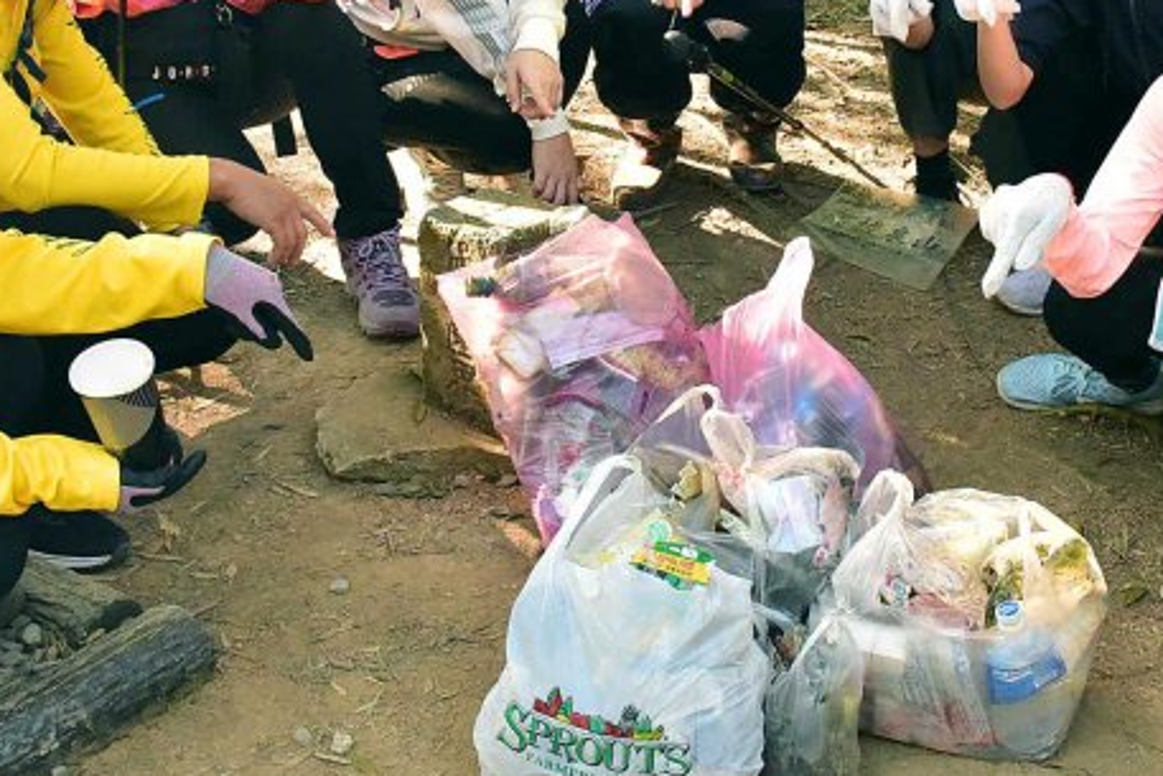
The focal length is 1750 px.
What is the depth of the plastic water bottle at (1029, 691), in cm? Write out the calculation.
Edges: (1023, 605), (1024, 760)
Actual size ≈ 22.3 cm
Size in the image = √((1024 − 1023)² + (760 − 605)²) = 155 px
Depth = focal length × actual size ÷ size in the image = 1750 × 22.3 ÷ 155 = 251.8 cm
